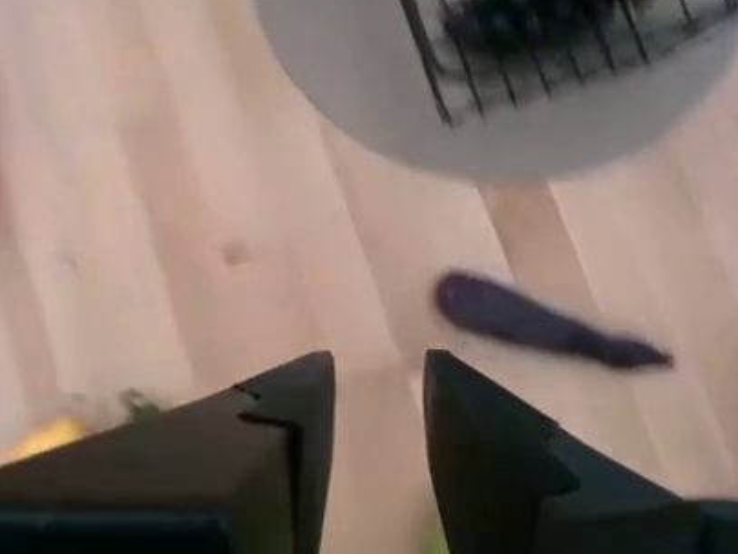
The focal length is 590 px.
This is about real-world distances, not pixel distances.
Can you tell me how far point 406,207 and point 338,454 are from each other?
0.583ft

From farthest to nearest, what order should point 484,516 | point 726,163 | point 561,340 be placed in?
point 726,163 → point 561,340 → point 484,516

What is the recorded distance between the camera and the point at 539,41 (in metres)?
0.428

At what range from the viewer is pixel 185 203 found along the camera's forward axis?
1.375ft

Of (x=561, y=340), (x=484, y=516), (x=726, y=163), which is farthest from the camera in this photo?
(x=726, y=163)

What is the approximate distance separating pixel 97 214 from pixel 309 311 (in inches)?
6.69

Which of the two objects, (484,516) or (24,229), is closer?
(484,516)

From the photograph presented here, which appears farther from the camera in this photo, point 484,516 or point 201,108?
point 201,108

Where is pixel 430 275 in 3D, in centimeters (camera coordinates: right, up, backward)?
(4.2, 0.1, -42.1)

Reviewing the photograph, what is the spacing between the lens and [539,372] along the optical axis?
41.7 cm

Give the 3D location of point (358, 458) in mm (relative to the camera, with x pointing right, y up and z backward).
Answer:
(-8, -123, -405)

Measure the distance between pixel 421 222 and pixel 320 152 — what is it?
88mm

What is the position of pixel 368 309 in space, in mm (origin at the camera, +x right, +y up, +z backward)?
(-2, -23, -417)

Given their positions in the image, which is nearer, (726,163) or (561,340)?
(561,340)

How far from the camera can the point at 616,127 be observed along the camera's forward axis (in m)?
0.439

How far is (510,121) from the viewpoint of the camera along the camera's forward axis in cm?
43.6

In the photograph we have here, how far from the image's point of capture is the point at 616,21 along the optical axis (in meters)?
0.435

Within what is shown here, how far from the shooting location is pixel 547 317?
0.390 m

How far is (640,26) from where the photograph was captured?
17.42 inches

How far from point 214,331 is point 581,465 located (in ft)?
1.212

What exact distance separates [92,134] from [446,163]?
26.1 cm

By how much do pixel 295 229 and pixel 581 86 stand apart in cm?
23.1

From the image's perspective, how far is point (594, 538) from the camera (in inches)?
1.95
